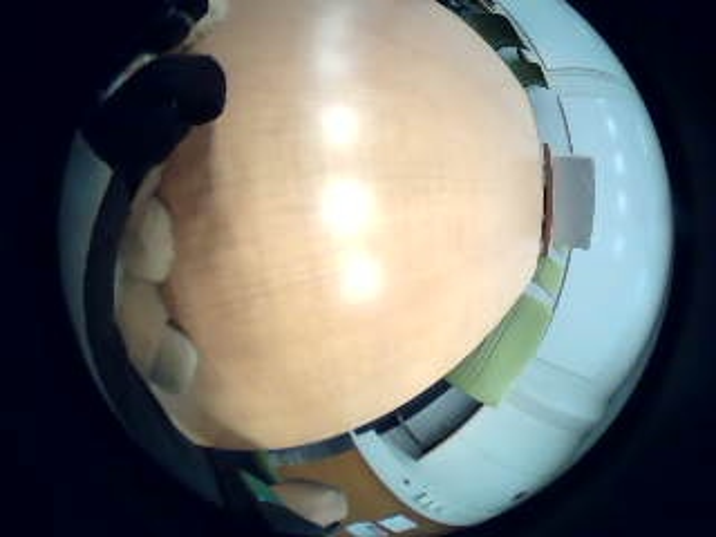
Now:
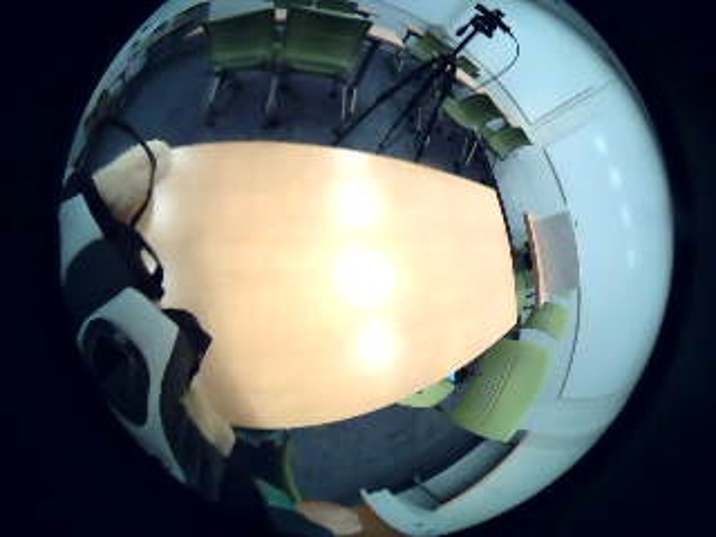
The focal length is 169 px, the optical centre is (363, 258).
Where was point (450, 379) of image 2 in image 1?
hidden
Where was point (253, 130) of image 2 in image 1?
out of view
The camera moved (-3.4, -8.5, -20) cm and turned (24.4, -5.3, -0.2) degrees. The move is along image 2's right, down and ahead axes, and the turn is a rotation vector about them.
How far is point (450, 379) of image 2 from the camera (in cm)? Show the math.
In image 1: hidden, so can't triangulate
Depth: about 62.5 cm
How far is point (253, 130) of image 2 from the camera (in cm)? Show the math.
In image 1: out of view, so can't triangulate
Depth: about 86.9 cm
